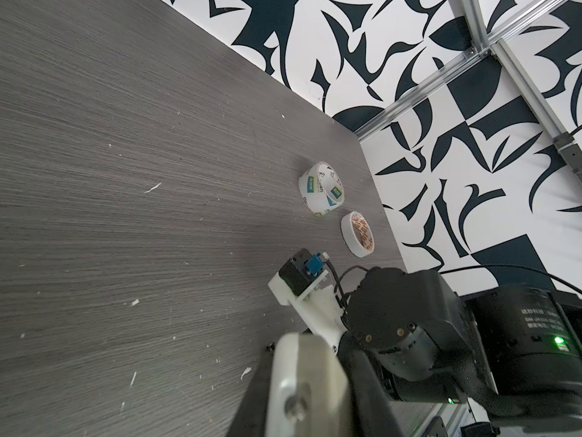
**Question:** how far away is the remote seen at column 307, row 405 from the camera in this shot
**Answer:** 0.065 metres

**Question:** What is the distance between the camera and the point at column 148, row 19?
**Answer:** 0.427 metres

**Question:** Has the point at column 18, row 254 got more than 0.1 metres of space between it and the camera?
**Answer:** Yes

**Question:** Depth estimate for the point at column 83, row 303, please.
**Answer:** 0.245 metres

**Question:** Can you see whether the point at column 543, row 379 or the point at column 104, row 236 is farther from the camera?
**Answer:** The point at column 104, row 236

